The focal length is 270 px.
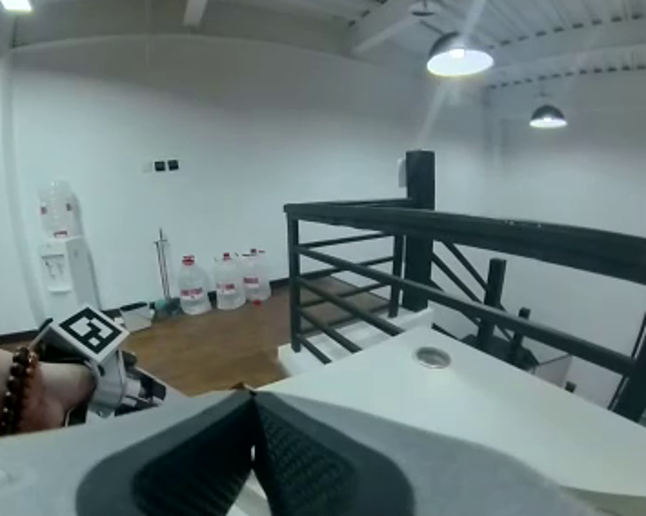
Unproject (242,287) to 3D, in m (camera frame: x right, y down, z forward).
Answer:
(-0.784, 0.303, 2.636)

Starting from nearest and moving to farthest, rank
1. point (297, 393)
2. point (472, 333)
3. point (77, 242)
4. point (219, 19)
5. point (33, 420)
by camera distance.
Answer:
point (33, 420) → point (297, 393) → point (77, 242) → point (219, 19) → point (472, 333)

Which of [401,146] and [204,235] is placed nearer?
[204,235]

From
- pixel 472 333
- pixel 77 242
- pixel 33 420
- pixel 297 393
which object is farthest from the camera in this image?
pixel 472 333

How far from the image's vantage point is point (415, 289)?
86.7 cm

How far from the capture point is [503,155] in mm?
5372

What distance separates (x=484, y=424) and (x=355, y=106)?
3613mm

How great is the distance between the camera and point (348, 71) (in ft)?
10.19

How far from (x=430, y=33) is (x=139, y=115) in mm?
3834

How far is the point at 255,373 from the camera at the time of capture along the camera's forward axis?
1.67m

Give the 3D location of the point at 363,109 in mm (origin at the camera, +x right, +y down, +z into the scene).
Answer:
(569, -1868, 3335)

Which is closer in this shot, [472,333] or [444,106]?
[472,333]

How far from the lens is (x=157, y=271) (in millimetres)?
2330

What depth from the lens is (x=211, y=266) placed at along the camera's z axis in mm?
2642

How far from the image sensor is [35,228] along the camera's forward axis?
158.0 centimetres

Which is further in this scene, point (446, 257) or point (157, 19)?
point (446, 257)

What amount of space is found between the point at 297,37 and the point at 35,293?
151.19 inches

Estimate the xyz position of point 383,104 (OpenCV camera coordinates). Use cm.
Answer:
(87.6, -204.4, 351.3)

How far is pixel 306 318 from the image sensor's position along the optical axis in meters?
1.51

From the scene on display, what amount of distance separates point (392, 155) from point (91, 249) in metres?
3.79

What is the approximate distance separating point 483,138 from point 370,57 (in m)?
3.20

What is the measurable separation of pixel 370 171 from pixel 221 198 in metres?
1.99

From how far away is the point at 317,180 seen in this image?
3149 mm
